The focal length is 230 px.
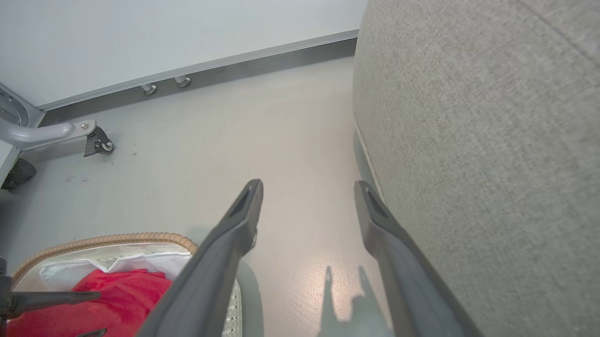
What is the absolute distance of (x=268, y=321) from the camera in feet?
1.103

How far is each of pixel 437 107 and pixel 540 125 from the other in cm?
5.6

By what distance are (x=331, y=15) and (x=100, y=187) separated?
64.5 centimetres

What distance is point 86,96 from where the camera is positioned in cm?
58.0

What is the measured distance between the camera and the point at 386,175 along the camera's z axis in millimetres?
241

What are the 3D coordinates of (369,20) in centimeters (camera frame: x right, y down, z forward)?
(7.2, -15.1, 23.4)

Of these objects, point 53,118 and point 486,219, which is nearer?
point 486,219

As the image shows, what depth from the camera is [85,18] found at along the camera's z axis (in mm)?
426

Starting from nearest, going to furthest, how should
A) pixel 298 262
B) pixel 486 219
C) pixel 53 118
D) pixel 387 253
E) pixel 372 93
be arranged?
pixel 387 253 < pixel 486 219 < pixel 372 93 < pixel 298 262 < pixel 53 118

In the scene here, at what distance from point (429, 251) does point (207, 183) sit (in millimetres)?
416

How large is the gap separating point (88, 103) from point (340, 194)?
2.646ft

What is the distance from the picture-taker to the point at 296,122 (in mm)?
516

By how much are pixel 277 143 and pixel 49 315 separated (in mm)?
426

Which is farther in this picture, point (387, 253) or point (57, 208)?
point (57, 208)

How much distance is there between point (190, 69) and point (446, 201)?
60.7 cm

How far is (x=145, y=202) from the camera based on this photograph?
1.558 feet

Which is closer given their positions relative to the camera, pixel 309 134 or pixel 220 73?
pixel 309 134

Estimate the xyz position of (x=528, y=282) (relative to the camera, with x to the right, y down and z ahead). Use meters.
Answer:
(0.100, 0.051, 0.095)

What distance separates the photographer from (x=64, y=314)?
0.900 ft

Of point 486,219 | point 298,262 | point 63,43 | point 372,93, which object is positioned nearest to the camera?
point 486,219

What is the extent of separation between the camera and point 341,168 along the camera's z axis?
44.2 cm

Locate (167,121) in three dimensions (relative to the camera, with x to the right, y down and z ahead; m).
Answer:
(-0.337, -0.115, 0.583)

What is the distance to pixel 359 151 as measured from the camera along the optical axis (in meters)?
0.453
